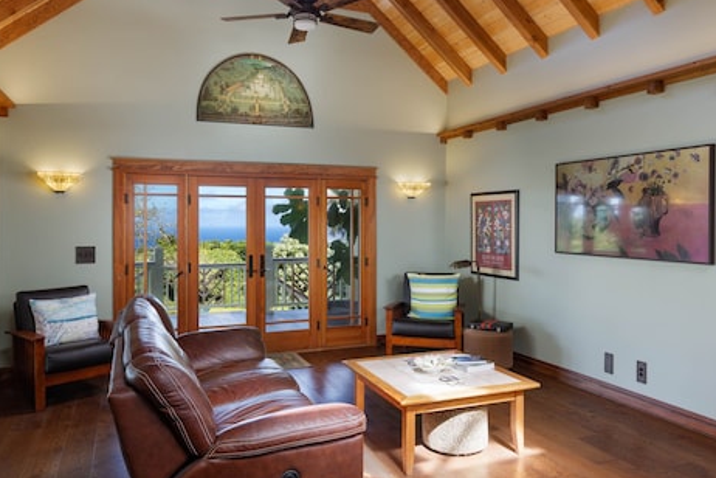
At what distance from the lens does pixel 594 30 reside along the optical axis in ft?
15.1

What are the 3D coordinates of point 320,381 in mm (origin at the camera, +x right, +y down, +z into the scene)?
(-359, 1321, 4964)

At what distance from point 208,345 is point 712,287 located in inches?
140

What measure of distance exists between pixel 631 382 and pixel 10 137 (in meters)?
5.91

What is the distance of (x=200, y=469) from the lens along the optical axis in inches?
78.9

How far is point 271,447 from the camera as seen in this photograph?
2113mm

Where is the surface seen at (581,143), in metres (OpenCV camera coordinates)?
(1.99, -0.85, 4.82)

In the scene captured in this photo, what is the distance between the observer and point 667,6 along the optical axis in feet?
13.4

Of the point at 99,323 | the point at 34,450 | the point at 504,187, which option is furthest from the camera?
the point at 504,187

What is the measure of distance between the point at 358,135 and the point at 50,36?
10.9 ft

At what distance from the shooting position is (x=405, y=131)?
652 cm

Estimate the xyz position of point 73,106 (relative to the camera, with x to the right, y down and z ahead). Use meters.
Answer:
(-2.80, -1.30, 5.09)

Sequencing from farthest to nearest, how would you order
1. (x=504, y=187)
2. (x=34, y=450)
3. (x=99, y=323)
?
(x=504, y=187), (x=99, y=323), (x=34, y=450)

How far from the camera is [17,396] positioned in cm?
438

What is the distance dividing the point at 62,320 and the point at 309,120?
326 cm

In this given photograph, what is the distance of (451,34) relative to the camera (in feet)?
19.5

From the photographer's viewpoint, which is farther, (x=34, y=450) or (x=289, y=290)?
(x=289, y=290)

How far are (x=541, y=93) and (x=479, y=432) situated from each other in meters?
3.35

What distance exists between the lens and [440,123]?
6678mm

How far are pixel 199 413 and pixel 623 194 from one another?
12.4ft

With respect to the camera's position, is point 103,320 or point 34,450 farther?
point 103,320

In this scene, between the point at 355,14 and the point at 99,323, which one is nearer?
the point at 99,323

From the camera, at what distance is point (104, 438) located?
3.58 meters
